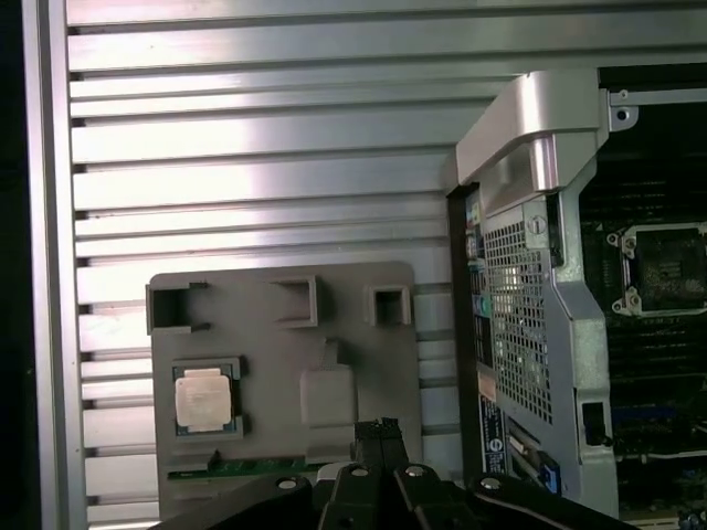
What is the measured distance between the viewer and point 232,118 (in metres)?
0.373

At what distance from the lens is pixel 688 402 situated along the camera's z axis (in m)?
0.355

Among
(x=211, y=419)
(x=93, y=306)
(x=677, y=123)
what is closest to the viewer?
(x=677, y=123)

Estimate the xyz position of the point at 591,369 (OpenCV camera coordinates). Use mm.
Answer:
(111, 46, 201)

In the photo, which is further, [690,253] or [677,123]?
[690,253]

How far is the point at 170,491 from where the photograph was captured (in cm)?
35.4

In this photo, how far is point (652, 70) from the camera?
20.5cm

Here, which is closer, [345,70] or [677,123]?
[677,123]

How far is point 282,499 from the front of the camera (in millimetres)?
101

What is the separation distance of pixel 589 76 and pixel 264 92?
0.259 m

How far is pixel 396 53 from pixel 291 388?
0.979 feet

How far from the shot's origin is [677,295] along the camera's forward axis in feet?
1.162

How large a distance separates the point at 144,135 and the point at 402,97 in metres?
0.223

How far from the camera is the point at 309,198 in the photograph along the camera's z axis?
37.2cm

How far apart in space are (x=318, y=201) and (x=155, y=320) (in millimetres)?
159

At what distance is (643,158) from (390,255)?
8.67 inches

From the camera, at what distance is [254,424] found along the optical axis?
1.176ft

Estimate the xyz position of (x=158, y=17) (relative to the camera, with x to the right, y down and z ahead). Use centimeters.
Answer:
(-16.6, -21.7, 37.3)

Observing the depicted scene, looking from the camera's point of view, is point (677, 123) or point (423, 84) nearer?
point (677, 123)

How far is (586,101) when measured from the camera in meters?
0.204

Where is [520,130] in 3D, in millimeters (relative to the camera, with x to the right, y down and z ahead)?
(82, -67, 212)

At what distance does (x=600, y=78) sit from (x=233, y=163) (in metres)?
0.274

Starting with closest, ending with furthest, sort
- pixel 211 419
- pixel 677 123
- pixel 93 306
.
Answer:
pixel 677 123, pixel 211 419, pixel 93 306
